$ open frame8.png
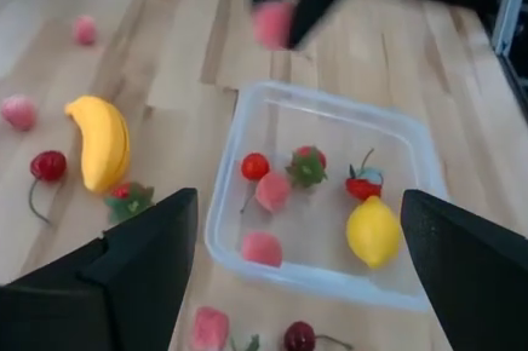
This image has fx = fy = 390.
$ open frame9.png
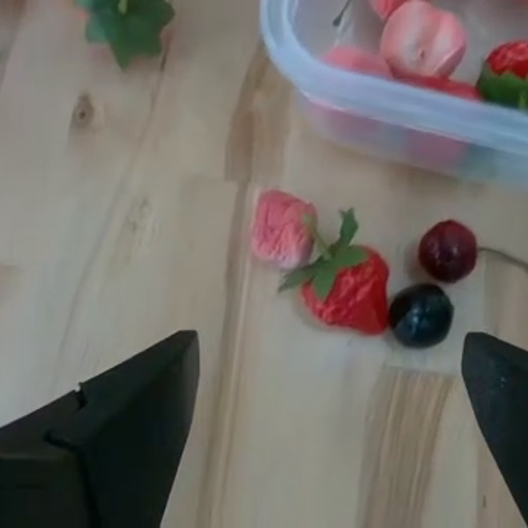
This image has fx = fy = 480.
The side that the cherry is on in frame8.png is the left.
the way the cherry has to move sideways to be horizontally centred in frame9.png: left.
